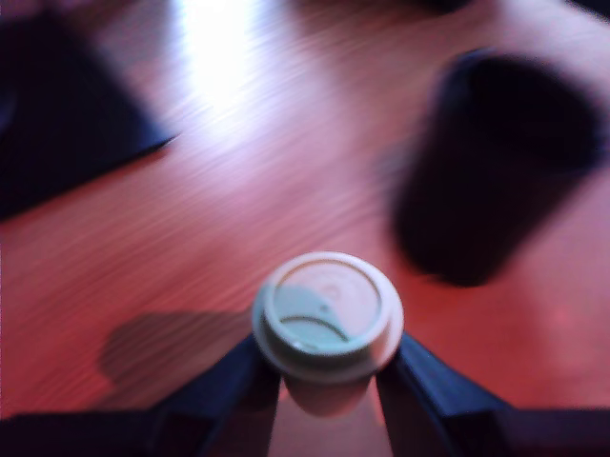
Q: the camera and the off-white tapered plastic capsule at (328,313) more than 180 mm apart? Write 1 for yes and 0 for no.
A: 0
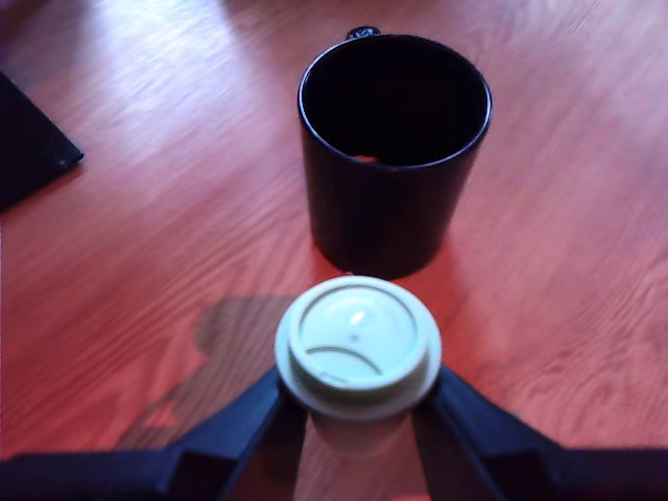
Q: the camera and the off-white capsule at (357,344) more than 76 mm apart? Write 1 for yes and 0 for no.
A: 1
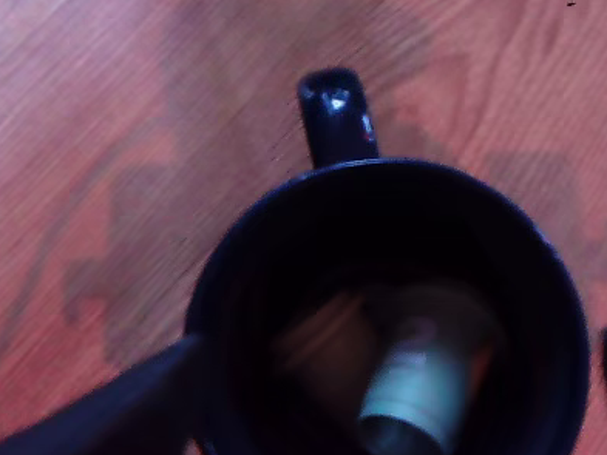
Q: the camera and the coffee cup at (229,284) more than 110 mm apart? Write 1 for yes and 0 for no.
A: 1
